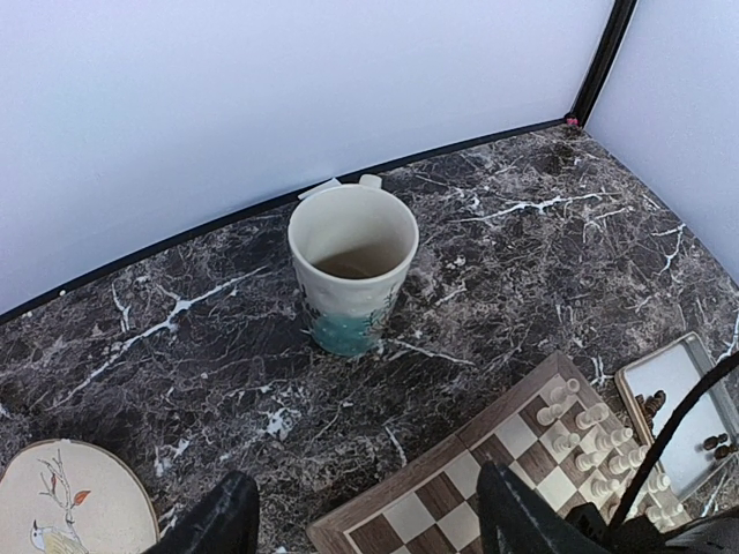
Q: Give the distance from the end effector fingertips to the mug. (in millimetres)
A: 258 millimeters
Q: How far apart are the fingertips and the chessboard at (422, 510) (millimetres)?
A: 218 millimeters
